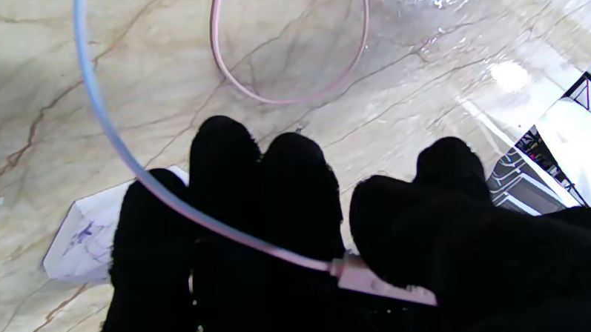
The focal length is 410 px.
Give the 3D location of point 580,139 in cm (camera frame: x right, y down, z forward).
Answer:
(282.3, -26.4, 374.0)

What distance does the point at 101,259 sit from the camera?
0.238 m

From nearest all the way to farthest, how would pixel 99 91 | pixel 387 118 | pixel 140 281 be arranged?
pixel 140 281
pixel 99 91
pixel 387 118

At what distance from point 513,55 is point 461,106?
3.11 inches

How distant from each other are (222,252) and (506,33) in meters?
0.397

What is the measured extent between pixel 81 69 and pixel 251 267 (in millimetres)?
113

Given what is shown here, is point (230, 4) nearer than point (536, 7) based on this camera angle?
Yes

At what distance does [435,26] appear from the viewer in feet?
0.948

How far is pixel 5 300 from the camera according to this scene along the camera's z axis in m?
0.242

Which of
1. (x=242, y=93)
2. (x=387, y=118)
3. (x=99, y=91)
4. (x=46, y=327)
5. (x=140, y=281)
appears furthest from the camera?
(x=387, y=118)

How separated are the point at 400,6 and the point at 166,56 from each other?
14.8 centimetres

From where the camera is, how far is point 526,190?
3.651ft

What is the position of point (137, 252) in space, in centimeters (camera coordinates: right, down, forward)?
(-3.5, 1.9, 9.4)

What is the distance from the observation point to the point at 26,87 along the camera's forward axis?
0.505ft

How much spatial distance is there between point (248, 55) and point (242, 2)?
0.103 ft

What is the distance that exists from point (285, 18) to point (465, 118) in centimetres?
39.0

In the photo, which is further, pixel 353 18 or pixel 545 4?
pixel 545 4

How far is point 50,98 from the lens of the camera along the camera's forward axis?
163 mm

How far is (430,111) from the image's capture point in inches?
16.50

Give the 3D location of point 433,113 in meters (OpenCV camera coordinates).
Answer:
(0.151, -0.058, 0.430)

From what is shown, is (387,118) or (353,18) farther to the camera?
(387,118)

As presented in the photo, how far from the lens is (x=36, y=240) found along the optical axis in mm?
219

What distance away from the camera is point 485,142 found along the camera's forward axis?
0.711 m
